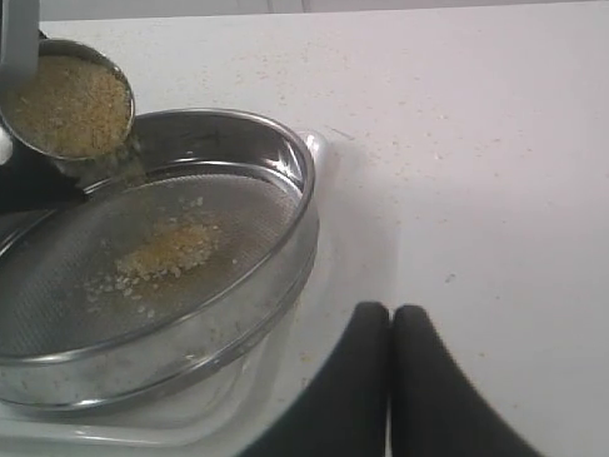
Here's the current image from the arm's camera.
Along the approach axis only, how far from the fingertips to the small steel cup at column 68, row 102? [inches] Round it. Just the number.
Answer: 8
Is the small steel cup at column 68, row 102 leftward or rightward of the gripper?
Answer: left
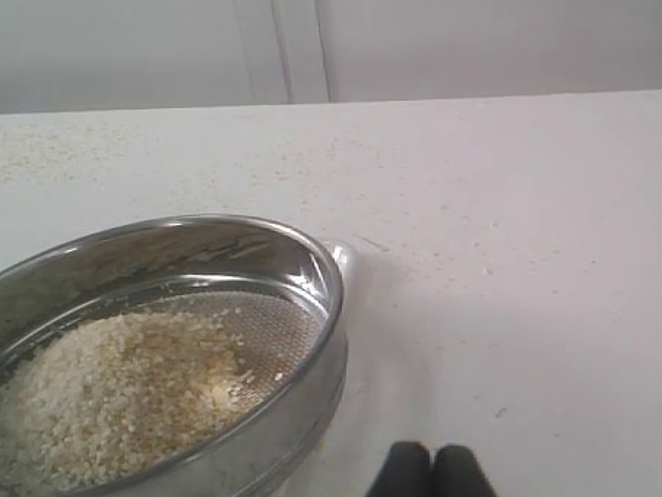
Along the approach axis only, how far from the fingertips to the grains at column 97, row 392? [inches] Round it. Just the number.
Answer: 9
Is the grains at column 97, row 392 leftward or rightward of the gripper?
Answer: left
